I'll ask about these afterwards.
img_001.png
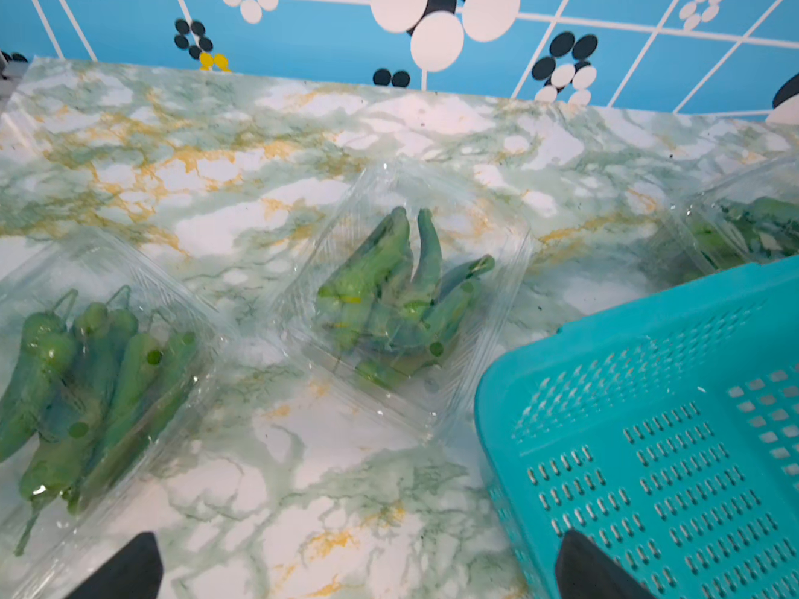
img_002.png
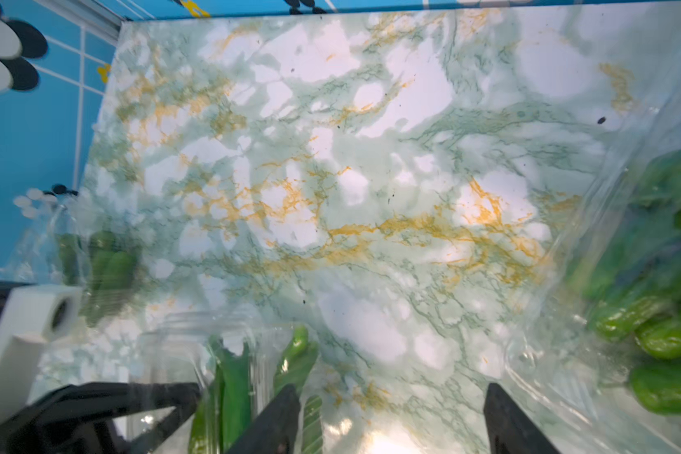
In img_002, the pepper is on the right.
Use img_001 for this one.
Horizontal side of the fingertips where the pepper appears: left
